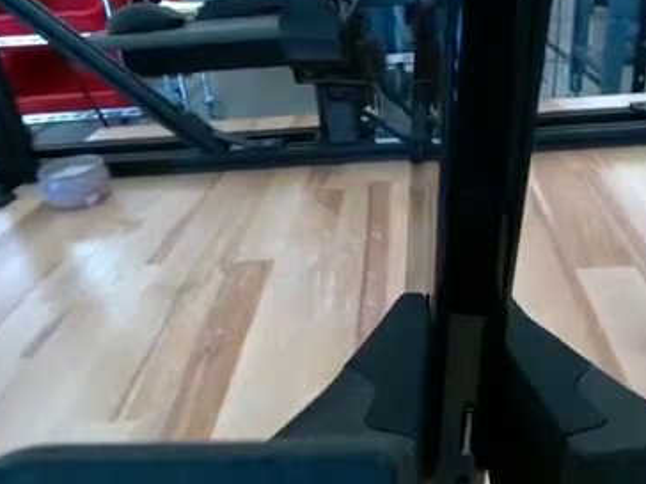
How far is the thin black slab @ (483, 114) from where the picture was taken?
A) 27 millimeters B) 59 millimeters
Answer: B) 59 millimeters
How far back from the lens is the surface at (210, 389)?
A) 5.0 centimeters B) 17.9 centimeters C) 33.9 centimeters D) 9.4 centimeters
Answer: C) 33.9 centimeters
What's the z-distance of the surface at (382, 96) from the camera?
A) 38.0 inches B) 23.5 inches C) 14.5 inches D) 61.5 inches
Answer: B) 23.5 inches
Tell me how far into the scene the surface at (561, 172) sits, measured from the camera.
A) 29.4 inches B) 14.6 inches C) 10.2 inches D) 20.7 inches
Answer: D) 20.7 inches
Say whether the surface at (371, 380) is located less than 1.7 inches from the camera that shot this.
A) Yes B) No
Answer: B) No
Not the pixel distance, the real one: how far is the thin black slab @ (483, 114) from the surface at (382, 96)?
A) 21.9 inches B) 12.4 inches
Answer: A) 21.9 inches
